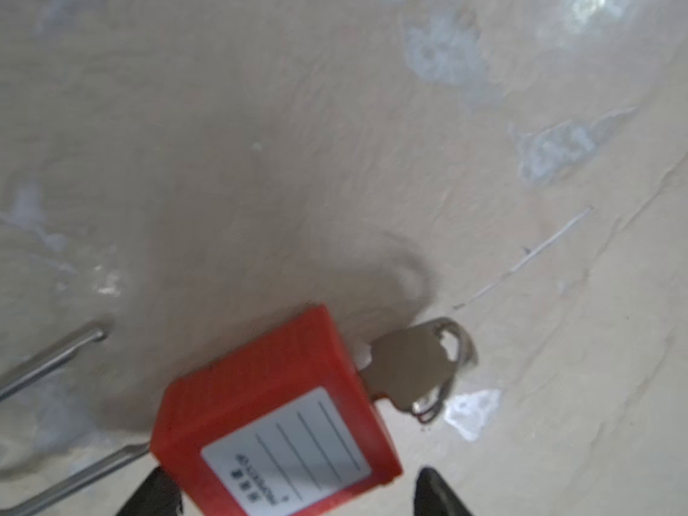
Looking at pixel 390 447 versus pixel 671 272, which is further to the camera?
pixel 671 272

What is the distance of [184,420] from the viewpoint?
83 mm

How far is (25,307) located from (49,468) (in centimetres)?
4.4

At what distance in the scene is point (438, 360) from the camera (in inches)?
3.92

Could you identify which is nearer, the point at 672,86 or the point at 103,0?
the point at 103,0

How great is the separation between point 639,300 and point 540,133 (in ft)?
0.188

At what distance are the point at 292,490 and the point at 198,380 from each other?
31 millimetres

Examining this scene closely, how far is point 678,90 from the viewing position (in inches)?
4.11

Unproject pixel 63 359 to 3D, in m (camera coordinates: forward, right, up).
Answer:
(0.090, -0.067, -0.023)

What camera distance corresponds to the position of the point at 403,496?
12.9 centimetres

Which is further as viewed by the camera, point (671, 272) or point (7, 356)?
point (671, 272)

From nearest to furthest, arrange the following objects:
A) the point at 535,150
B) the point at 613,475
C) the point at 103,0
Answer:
1. the point at 103,0
2. the point at 535,150
3. the point at 613,475

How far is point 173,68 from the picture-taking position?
0.077 m

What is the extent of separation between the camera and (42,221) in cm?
7.9

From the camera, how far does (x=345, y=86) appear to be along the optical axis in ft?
0.281

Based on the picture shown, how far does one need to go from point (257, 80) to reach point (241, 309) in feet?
0.158

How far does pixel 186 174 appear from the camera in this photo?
0.274 feet

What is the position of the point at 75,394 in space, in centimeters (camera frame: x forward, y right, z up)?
(9.3, -6.6, -3.2)

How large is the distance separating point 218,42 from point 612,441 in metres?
0.158

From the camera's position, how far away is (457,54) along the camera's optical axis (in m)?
0.089

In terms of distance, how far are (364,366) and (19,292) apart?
0.275ft

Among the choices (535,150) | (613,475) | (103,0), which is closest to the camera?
(103,0)

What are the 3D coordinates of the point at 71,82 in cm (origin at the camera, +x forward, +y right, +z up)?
(7.3, -5.3, 3.2)
